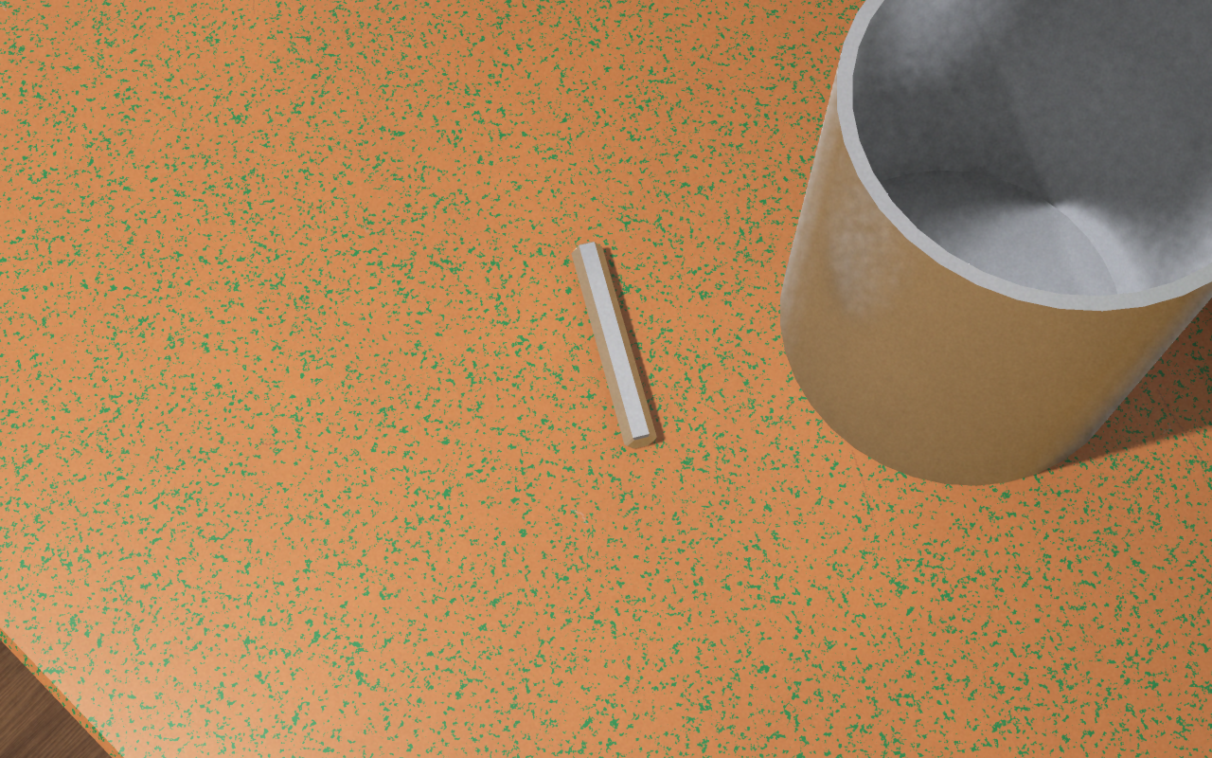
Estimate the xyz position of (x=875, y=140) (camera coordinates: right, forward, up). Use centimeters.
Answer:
(6.5, 36.1, 5.7)

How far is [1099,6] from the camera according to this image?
31.8 centimetres

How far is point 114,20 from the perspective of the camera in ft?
1.341

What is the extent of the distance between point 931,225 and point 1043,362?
97 millimetres

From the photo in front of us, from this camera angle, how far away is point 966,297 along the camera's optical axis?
0.276 meters

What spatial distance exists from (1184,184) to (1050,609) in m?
0.101

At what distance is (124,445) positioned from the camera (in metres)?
0.361

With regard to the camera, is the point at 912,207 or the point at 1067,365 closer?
the point at 1067,365

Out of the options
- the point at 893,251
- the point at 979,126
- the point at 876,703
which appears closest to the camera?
the point at 893,251

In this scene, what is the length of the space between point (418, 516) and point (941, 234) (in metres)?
0.149

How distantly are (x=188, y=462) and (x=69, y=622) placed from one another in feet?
0.149

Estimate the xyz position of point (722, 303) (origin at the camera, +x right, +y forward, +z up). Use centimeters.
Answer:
(2.9, 37.6, 1.9)

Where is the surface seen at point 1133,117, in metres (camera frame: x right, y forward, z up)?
(0.119, 0.337, 0.059)

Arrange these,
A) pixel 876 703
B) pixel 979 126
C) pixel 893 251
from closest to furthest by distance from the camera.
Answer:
pixel 893 251
pixel 876 703
pixel 979 126

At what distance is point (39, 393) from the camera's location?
366 millimetres

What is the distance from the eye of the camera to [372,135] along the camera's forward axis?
0.395 meters

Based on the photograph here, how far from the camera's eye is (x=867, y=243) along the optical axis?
0.289 meters

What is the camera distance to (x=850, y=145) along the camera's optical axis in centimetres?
28.2

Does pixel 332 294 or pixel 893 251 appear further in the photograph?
pixel 332 294

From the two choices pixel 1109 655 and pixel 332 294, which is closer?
pixel 1109 655

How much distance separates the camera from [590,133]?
1.298ft

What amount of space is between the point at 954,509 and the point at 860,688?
0.162ft

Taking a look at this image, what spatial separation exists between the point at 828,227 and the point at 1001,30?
0.067 meters
